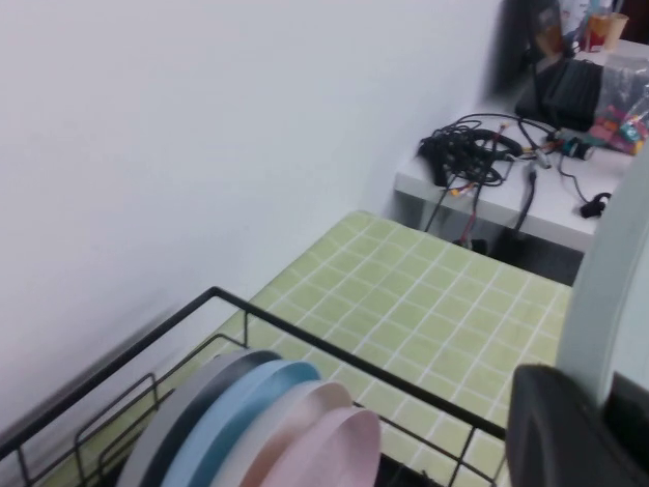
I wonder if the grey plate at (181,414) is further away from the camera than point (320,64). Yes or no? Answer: no
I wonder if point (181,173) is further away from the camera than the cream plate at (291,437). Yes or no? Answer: yes
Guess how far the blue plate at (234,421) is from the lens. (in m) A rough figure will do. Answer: It's about 0.40 meters away.
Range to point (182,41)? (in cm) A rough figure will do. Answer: 49 centimeters, roughly.
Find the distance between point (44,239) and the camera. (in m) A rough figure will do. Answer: Depth: 0.44 meters.
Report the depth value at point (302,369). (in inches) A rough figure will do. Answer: That's 18 inches.
